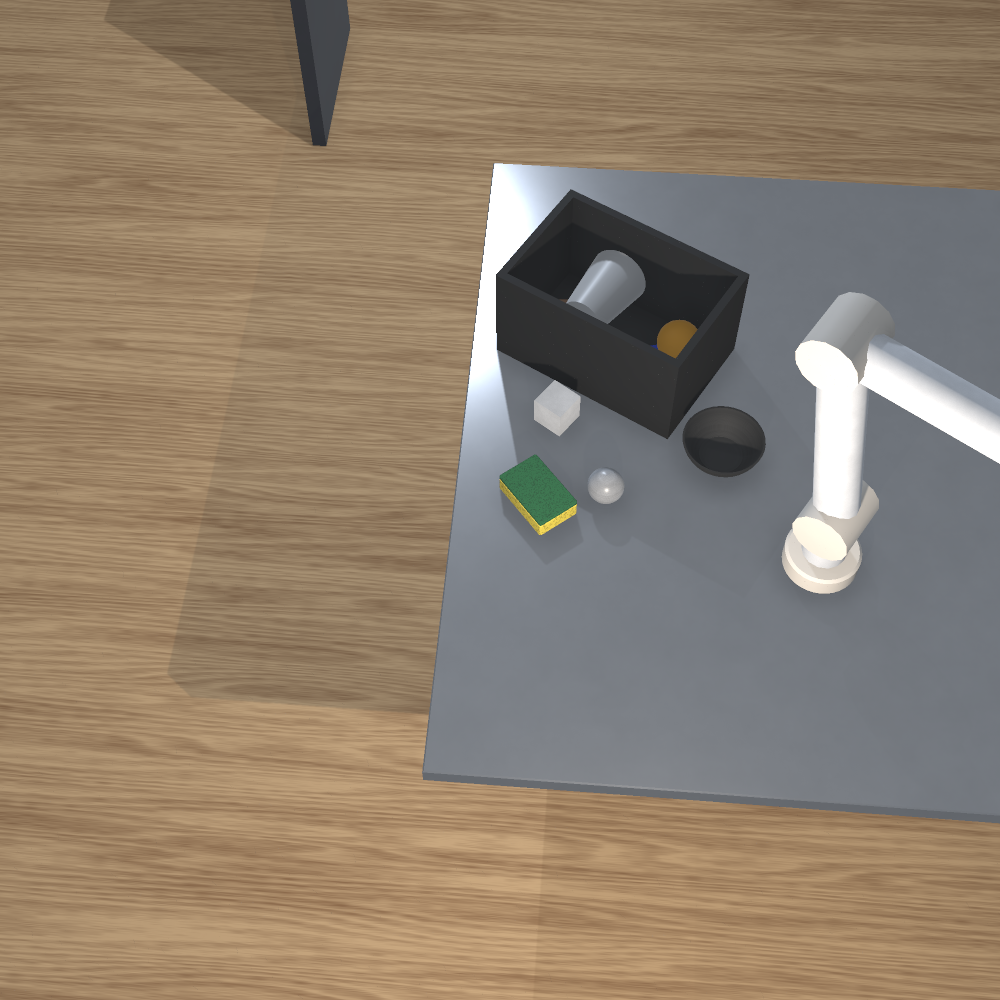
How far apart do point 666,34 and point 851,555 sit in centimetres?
221.7

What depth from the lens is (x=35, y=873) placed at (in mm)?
2609

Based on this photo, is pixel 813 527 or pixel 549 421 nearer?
pixel 813 527

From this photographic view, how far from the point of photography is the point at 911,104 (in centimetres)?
363.8

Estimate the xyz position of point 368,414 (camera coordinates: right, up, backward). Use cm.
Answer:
(-28.4, 18.4, -314.3)

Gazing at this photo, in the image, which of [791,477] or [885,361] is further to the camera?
[791,477]

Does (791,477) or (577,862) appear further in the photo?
(577,862)

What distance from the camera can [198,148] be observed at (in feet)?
11.727

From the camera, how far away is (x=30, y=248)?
340.4cm

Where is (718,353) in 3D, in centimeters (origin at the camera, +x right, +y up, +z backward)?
(32.0, 21.5, -213.6)

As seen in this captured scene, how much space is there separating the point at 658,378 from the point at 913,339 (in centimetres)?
45.9

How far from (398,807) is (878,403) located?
1149mm

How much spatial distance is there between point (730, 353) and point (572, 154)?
1497 mm

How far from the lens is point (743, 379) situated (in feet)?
7.148

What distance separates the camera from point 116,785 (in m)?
2.697

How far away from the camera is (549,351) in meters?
2.132

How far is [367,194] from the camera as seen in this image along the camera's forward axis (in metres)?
3.488
